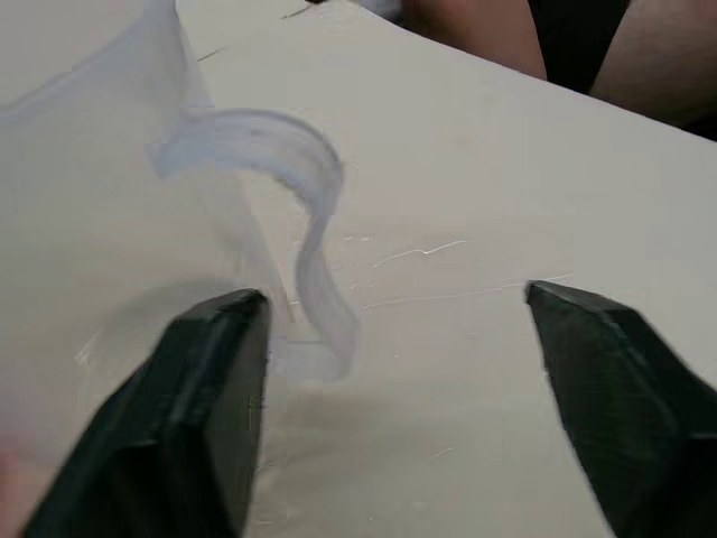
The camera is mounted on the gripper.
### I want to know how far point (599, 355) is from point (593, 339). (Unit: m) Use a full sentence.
A straight line from point (599, 355) to point (593, 339) would be 0.003 m long.

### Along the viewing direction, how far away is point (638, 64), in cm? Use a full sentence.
The camera sees point (638, 64) at a depth of 41.0 cm.

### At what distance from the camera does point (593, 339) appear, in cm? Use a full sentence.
Relative to the camera, point (593, 339) sits at a depth of 7.2 cm.

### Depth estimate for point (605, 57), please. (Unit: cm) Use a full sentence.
Along the camera's viewing axis, point (605, 57) is 42.7 cm out.

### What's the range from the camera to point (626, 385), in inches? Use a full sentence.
The distance between the lens and point (626, 385) is 2.5 in.

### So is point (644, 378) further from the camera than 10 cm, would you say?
No

